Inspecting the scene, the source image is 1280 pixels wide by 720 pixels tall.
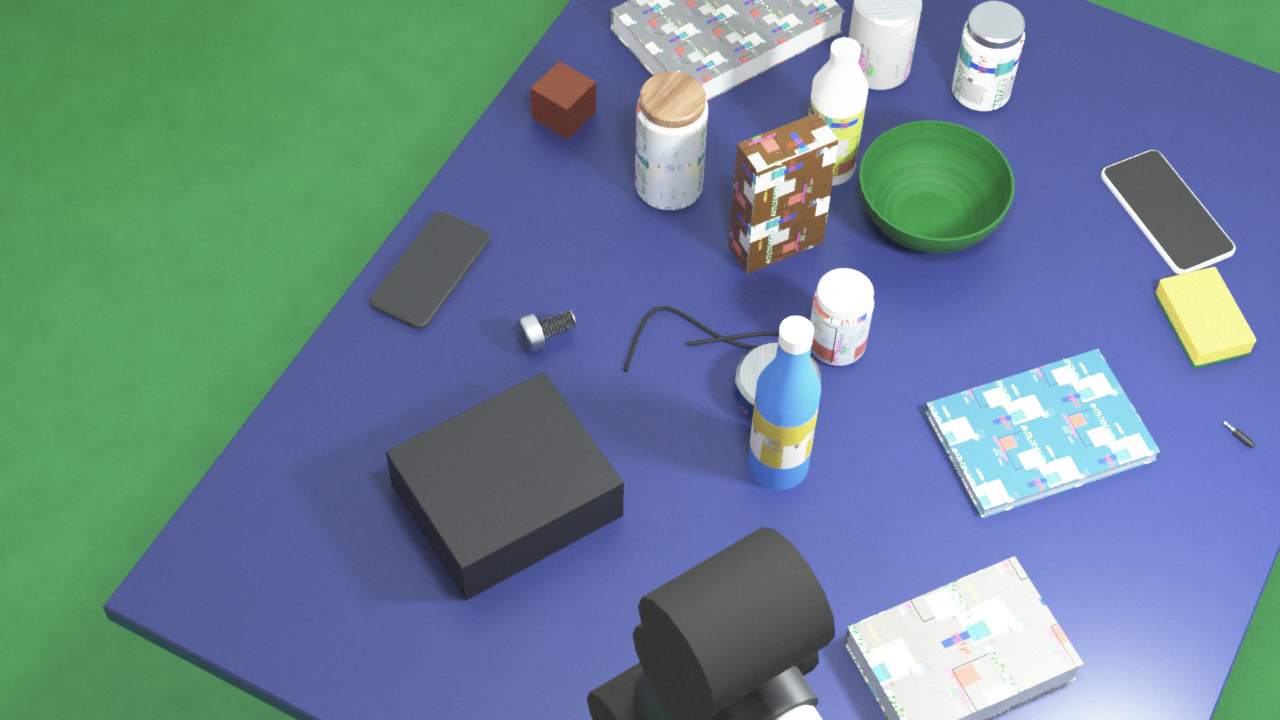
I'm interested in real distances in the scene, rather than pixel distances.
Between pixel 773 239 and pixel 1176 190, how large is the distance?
0.46m

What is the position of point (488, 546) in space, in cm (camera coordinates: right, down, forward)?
(-14.0, 17.2, 182.9)

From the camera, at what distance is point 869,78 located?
7.275ft

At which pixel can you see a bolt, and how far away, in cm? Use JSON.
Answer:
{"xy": [543, 329], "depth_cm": 201.4}

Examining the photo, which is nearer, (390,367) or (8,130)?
(390,367)

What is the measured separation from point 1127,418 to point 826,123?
0.42 meters

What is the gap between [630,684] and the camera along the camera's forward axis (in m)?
1.64

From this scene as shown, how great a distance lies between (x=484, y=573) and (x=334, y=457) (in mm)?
216

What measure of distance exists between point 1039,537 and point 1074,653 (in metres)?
0.14

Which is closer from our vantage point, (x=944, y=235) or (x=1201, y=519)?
(x=1201, y=519)

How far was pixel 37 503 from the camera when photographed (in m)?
2.77

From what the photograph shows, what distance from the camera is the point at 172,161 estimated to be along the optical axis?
3116 mm

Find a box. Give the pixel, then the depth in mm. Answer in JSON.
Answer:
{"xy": [505, 484], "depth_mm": 1866}

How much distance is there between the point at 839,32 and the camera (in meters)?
2.28

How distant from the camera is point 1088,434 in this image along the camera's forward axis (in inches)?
77.32

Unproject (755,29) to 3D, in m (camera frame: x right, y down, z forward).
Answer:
(0.130, -0.373, 2.239)

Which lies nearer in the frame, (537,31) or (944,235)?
(944,235)

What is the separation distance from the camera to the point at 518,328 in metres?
2.03

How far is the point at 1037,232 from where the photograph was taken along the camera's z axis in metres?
2.12
